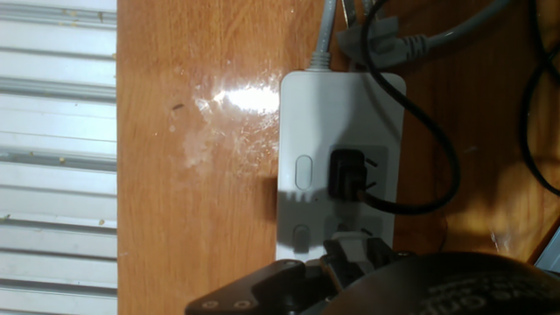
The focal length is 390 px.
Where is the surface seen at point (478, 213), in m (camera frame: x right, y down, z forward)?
(0.128, 0.036, 0.264)

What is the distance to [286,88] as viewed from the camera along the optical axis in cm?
21.8

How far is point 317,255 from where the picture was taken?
236 millimetres

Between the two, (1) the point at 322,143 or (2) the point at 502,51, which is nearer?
(1) the point at 322,143

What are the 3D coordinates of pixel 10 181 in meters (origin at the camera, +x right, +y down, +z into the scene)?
(-0.184, 0.015, 0.266)

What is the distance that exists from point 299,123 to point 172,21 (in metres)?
0.103

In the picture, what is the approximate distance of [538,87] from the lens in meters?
0.248

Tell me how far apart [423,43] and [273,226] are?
0.485ft

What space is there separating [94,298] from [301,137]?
0.630 ft

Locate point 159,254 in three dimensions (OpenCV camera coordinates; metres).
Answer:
(-0.086, 0.065, 0.272)

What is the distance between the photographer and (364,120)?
0.723 ft

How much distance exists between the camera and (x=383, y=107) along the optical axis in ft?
0.718

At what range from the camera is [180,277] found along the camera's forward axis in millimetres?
276

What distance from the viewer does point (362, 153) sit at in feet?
0.727

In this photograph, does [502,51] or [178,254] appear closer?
[502,51]

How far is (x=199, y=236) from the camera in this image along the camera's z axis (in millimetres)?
269

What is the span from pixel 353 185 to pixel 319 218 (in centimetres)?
3.3

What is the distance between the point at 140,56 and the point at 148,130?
4.7 cm

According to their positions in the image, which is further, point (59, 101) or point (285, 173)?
point (59, 101)

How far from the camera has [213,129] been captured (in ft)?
0.836

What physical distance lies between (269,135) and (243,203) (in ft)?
0.161

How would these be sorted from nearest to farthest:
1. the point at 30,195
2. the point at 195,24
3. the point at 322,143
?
the point at 322,143, the point at 195,24, the point at 30,195

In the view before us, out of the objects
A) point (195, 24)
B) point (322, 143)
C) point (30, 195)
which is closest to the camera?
point (322, 143)
